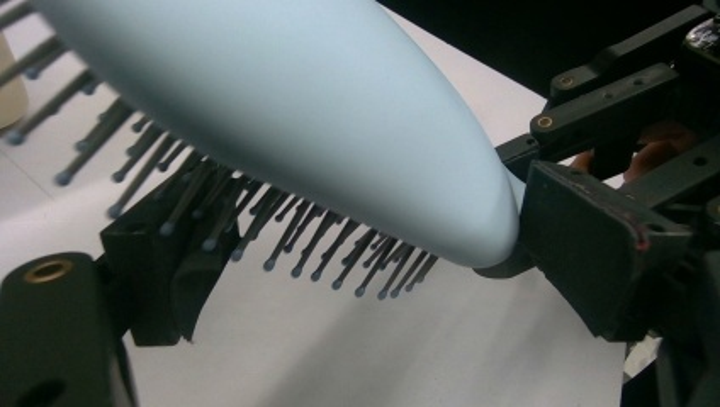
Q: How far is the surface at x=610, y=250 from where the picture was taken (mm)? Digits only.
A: 66
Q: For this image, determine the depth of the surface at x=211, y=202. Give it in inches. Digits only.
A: 3.2
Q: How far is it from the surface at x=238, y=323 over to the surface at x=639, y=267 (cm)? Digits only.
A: 14.5
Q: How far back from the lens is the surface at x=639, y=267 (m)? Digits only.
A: 0.061
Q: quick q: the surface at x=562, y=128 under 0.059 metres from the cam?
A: No.
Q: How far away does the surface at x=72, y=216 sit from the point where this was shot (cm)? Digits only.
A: 16.7
